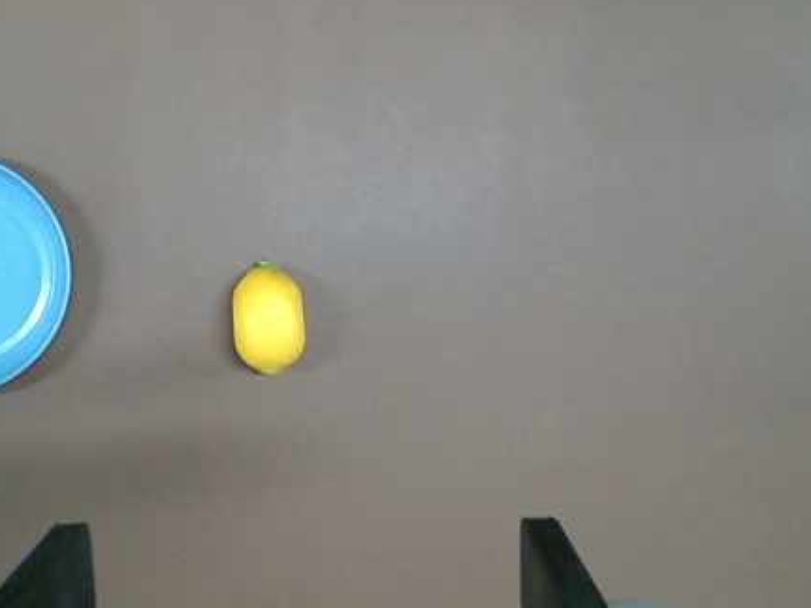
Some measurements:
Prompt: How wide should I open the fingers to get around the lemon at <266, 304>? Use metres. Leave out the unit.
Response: 0.056

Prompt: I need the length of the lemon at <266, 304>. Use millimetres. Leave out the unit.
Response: 90

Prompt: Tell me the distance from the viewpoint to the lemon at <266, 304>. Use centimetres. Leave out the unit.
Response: 57.7

